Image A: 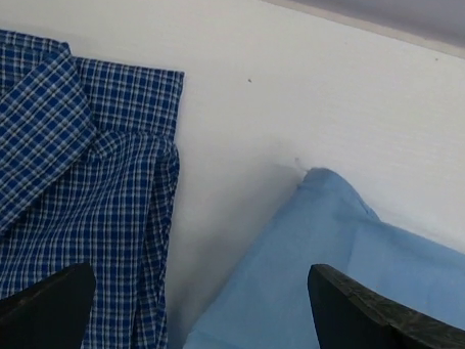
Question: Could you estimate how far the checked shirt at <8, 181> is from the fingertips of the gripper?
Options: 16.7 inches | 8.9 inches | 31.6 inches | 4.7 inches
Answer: 4.7 inches

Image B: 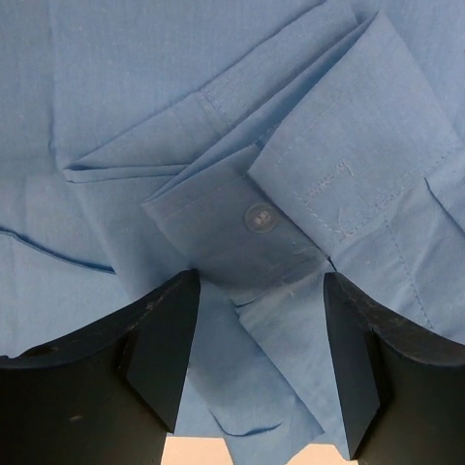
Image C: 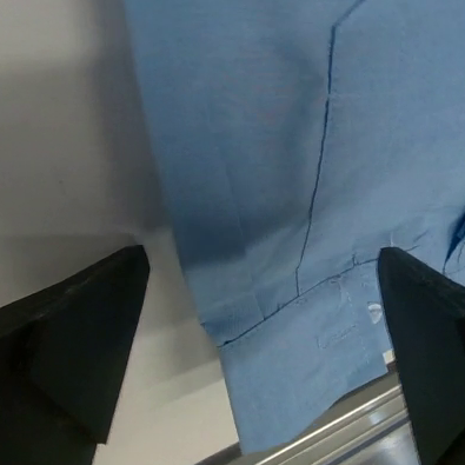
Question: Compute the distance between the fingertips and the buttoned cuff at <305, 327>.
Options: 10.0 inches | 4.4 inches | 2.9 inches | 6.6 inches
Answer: 2.9 inches

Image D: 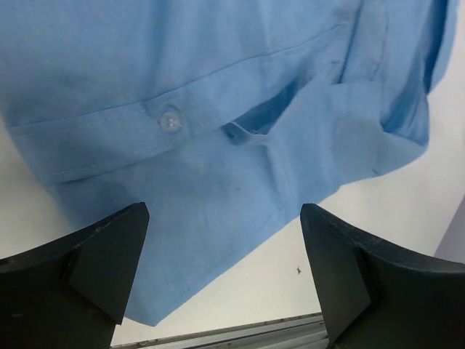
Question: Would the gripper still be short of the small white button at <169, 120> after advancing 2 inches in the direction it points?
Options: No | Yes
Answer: No

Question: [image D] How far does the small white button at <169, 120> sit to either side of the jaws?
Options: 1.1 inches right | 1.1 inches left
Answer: 1.1 inches left

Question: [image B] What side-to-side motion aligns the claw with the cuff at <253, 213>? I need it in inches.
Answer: 0.1 inches left

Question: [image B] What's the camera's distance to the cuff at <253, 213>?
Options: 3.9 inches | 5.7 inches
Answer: 5.7 inches

